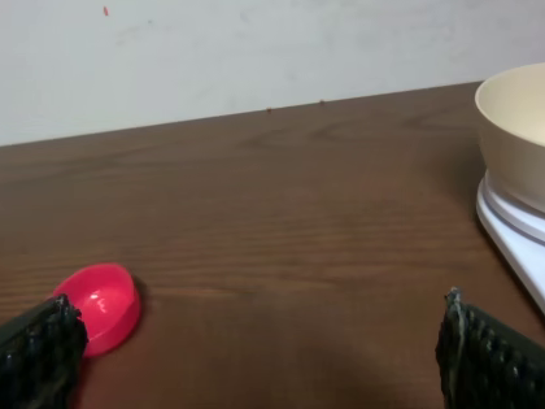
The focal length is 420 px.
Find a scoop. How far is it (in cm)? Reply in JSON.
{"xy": [100, 291], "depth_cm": 30.8}
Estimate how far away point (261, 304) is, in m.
0.308
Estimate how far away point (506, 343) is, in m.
0.074
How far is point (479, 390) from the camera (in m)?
0.082
